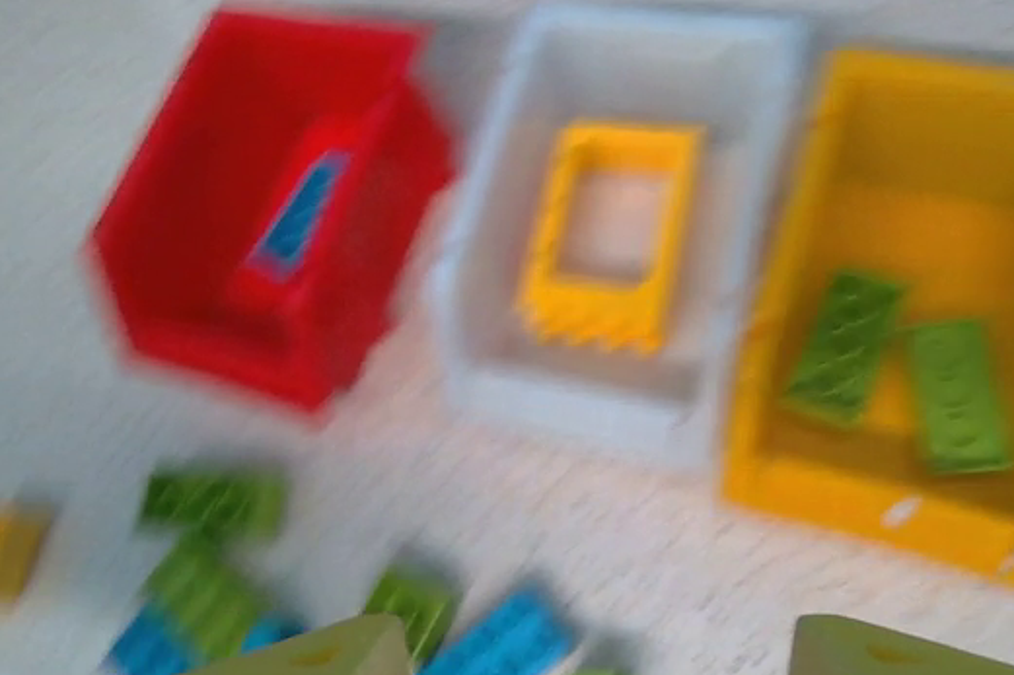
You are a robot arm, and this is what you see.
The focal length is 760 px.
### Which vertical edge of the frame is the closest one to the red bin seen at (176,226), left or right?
left

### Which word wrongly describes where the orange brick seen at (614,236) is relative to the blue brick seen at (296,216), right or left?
left

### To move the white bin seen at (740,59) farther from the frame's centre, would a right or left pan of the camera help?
left

